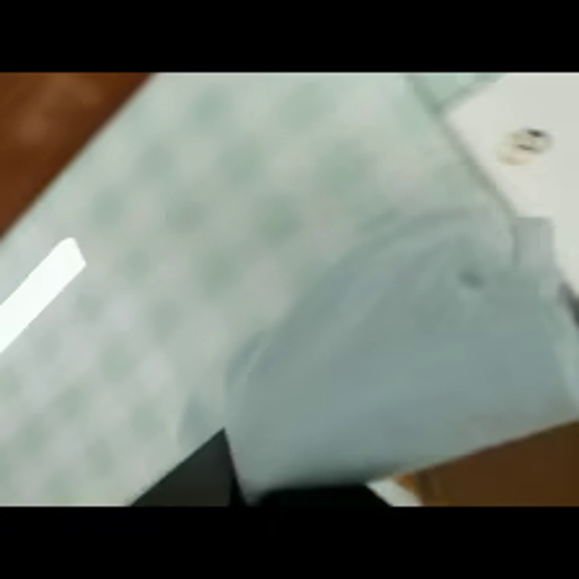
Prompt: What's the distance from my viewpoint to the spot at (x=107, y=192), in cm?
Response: 69.7 centimetres

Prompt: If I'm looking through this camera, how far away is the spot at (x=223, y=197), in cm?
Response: 61.8 centimetres

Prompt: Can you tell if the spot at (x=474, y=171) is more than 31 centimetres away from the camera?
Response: yep

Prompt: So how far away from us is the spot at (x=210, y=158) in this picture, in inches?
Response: 24.6 inches

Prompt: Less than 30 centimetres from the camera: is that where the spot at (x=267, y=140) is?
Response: nope

